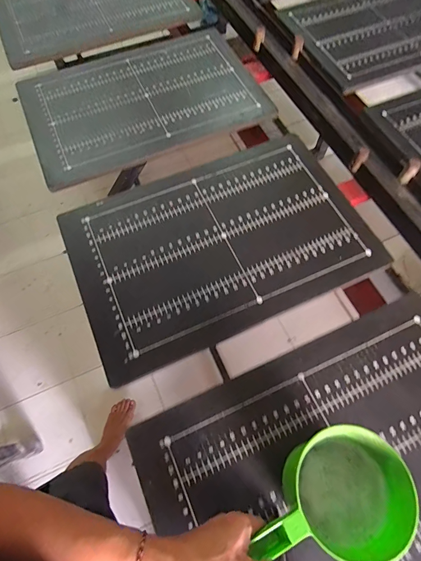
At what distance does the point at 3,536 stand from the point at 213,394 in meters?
0.341

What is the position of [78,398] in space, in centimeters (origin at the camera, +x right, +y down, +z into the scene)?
(-57.1, 51.0, 143.7)

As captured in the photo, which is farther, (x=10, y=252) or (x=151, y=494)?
(x=10, y=252)

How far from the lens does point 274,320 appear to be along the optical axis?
2.063 ft

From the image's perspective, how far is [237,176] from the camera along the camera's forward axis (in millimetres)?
771

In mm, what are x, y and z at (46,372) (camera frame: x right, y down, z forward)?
(-744, 419, 1501)

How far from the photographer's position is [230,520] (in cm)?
36.7

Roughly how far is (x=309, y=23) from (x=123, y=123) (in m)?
0.689

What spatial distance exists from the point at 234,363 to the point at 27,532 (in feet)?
1.226

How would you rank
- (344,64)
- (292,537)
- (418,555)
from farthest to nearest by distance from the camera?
(344,64) > (418,555) > (292,537)

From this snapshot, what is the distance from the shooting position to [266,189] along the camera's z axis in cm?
75.6

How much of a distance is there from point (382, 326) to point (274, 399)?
0.821ft

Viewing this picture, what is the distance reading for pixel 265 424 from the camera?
547 millimetres

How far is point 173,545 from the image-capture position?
329mm

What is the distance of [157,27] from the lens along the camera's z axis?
106.2 cm

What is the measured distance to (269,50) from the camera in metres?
0.946

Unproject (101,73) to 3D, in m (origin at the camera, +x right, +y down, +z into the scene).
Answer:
(-0.309, -0.588, 0.942)

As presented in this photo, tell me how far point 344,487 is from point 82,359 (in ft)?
4.247

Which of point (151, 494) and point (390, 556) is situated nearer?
point (390, 556)

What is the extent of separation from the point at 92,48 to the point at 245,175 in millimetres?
753

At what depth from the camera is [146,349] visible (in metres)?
0.601

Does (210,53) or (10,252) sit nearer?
(210,53)

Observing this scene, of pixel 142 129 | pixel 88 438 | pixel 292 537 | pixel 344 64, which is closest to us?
pixel 292 537
